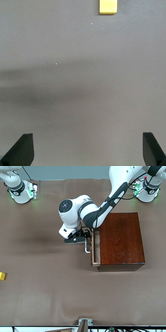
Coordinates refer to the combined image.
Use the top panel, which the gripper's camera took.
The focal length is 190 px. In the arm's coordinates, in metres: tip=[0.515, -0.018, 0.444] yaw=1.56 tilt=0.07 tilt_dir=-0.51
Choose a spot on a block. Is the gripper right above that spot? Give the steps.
Block: at (108, 4)
Going straight down, the gripper lands at: (100, 62)
Offset right in the image ≈ 0.027 m
Offset up in the image ≈ 0.174 m
Image right, in the arm's axes = (cos(yaw), sin(yaw)) = (cos(1.56), sin(1.56)) = (0.011, 1.000)
Image up, in the arm's axes = (-sin(yaw), cos(yaw)) = (-1.000, 0.011)
Move = offset right * image right + offset up * image up = 0.027 * (0.011, 1.000) + 0.174 * (-1.000, 0.011) = (-0.174, 0.029) m
Goal = tip + move = (0.515, -0.018) + (-0.174, 0.029) = (0.341, 0.011) m
Length of the move = sqrt((-0.174)^2 + 0.029^2) = 0.176 m
Lined up (within 0.02 m)? 0.176 >= 0.02, so no
